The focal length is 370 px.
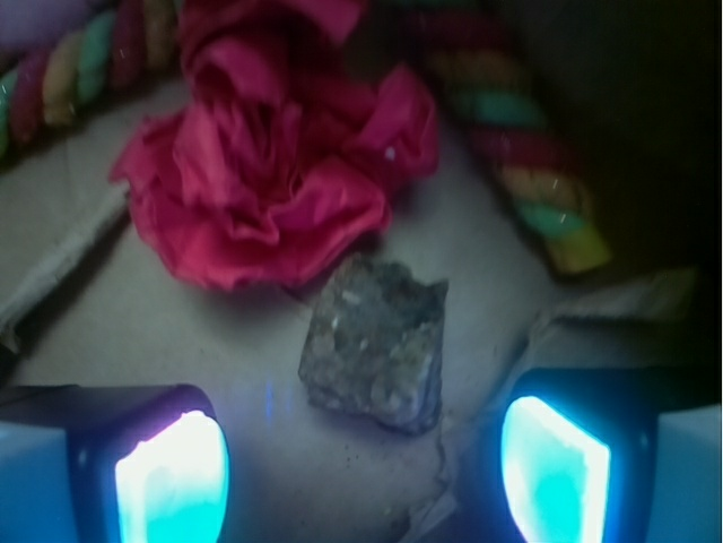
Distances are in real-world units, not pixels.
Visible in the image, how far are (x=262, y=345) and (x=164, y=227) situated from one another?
0.04 metres

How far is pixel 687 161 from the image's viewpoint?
80 mm

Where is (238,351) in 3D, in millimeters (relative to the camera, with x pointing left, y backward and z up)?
(27, -97, -20)

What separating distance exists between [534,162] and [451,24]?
1.41 inches

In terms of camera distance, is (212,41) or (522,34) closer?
(212,41)

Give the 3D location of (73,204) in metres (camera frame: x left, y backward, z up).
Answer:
(0.075, -0.099, 0.020)

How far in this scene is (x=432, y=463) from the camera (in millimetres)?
92

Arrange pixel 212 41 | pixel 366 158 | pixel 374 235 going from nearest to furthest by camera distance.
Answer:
pixel 212 41
pixel 366 158
pixel 374 235

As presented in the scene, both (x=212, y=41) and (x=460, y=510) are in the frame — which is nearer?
(x=212, y=41)

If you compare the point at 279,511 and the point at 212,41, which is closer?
the point at 212,41

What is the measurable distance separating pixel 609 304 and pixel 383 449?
2.45 inches

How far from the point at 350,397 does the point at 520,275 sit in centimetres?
5.8

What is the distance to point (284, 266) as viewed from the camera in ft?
0.26

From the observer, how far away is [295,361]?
9.7 cm

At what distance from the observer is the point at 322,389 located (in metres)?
0.07

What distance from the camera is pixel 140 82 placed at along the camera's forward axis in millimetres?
105

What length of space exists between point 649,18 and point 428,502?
12.0cm

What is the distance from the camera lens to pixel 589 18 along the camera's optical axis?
7.4 centimetres

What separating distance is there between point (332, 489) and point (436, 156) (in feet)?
0.27

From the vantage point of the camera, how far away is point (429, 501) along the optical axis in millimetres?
90

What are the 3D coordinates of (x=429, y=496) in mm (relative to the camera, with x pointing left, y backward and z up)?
(-22, -91, -55)

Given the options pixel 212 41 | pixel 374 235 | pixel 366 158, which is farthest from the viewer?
pixel 374 235

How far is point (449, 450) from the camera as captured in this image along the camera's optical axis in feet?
0.29
